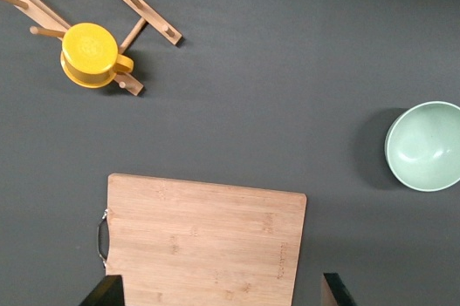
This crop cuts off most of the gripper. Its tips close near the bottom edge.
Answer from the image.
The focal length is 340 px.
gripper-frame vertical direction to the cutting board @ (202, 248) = down
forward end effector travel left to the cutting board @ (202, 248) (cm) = 40.7
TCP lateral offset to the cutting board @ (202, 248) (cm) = 6.3 left
